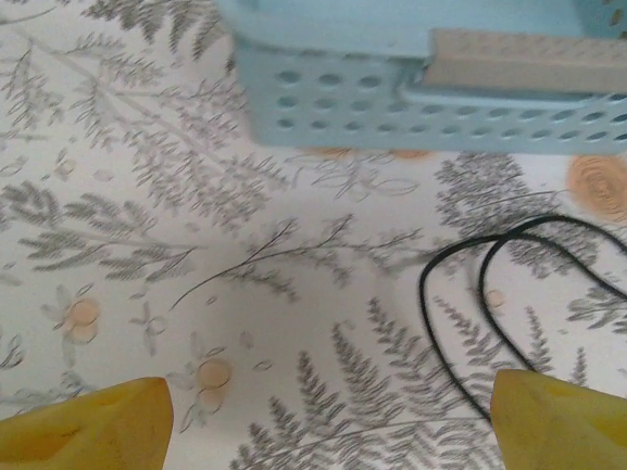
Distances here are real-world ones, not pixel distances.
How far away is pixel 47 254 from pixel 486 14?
259mm

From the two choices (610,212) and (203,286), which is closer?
(203,286)

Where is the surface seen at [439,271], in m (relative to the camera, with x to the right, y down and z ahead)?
(0.057, 0.017, 0.189)

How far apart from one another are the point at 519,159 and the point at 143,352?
198mm

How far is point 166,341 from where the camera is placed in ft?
0.554

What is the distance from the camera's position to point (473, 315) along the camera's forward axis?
184 mm

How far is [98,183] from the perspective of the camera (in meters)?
0.189

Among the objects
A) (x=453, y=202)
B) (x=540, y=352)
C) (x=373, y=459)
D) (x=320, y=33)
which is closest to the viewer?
(x=320, y=33)

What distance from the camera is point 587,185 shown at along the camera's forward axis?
0.213 m

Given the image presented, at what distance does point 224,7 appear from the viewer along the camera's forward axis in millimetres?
122

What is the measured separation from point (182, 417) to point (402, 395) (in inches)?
3.41

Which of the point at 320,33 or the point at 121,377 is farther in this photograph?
the point at 121,377

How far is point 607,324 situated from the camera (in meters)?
0.188

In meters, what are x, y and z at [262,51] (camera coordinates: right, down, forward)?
(-0.016, -0.059, 0.136)

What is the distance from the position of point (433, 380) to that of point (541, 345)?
53 millimetres

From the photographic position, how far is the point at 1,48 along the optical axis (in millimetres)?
209

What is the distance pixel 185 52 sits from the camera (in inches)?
8.56

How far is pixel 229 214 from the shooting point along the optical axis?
0.622 ft

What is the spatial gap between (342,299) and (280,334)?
0.099 ft

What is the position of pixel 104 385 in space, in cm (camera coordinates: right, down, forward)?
(-8.0, 5.8, 16.1)

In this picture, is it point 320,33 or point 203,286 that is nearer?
point 320,33

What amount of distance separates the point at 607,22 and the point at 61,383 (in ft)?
1.041

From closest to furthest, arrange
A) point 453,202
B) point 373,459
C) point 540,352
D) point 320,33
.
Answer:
1. point 320,33
2. point 373,459
3. point 540,352
4. point 453,202
